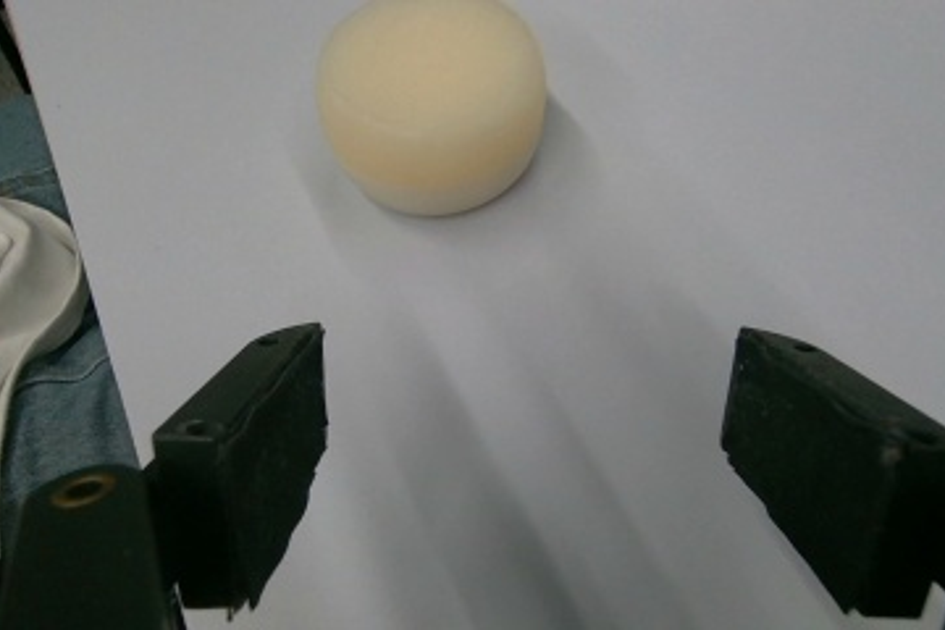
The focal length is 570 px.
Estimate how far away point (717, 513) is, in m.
0.131
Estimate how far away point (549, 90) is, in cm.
19.1
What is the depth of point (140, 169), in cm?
19.0
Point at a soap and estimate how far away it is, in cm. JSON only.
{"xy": [434, 103], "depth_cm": 14.5}
